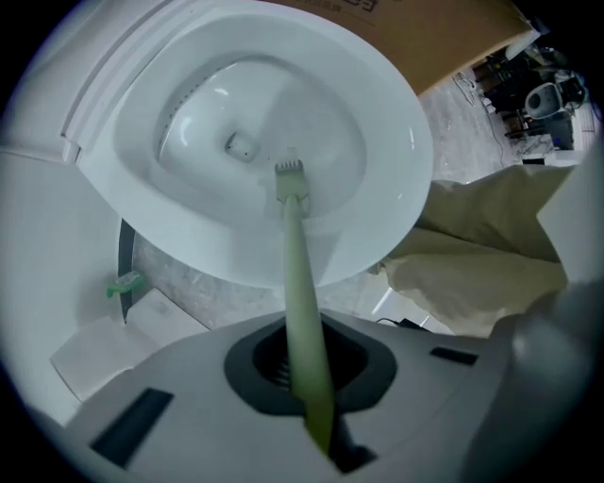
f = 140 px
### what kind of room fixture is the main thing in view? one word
toilet

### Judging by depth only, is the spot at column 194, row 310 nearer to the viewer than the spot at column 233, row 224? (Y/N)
N

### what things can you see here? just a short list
toilet bowl, green brush, cardboard box, beige cloth, small green object

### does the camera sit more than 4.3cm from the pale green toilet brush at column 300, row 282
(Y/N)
Y

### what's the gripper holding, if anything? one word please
brush

